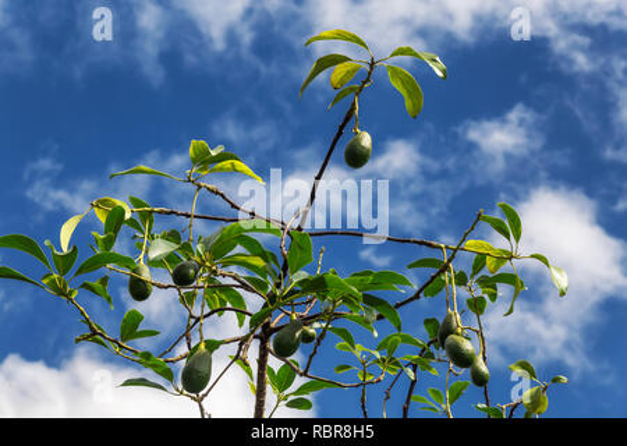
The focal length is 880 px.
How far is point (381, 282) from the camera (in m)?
1.881
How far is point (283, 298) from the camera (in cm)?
187.4
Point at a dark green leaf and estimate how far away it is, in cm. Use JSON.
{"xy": [339, 38], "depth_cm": 193.6}
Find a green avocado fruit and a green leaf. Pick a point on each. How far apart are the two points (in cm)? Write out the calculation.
Green avocado fruit: pixel (197, 371), depth ≈ 169.3 cm
Green leaf: pixel (142, 172), depth ≈ 195.5 cm
Offset in the image plane ≈ 42.8 cm
Depth offset = 195.5 − 169.3 = 26.2 cm
Total distance = √(offset in the image plane² + depth offset²) = √(42.8² + 26.2²) = 50.2 cm
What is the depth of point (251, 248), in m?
1.856
